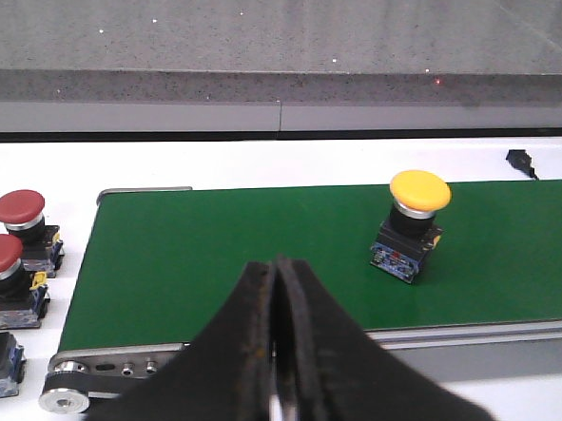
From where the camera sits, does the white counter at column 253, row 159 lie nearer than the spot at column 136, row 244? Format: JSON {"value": false}
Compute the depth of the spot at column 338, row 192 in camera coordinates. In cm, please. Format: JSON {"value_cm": 41.4}
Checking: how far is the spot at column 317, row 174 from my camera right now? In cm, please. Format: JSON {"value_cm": 54.5}
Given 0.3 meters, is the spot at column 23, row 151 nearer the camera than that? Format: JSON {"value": false}
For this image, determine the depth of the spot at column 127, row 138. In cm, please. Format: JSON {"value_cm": 57.6}
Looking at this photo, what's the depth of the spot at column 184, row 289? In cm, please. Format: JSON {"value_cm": 32.6}
